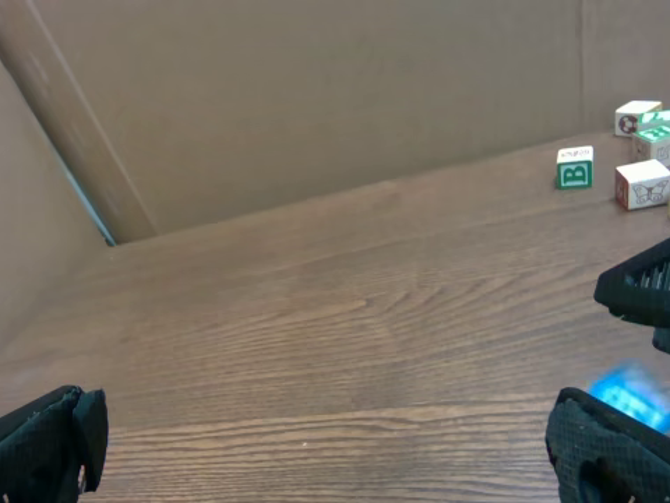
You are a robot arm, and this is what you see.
The spot at pixel (187, 88) is at a depth of 63 centimeters.
Looking at the spot at pixel (263, 162) and the spot at pixel (606, 313), what sits nearer the lens is the spot at pixel (606, 313).
The photo places the spot at pixel (598, 254) at a depth of 37 centimeters.
The spot at pixel (330, 362) is at a depth of 35 centimeters.
Checking the spot at pixel (157, 477) against the spot at pixel (515, 296), the farther from the camera turns out to be the spot at pixel (515, 296).
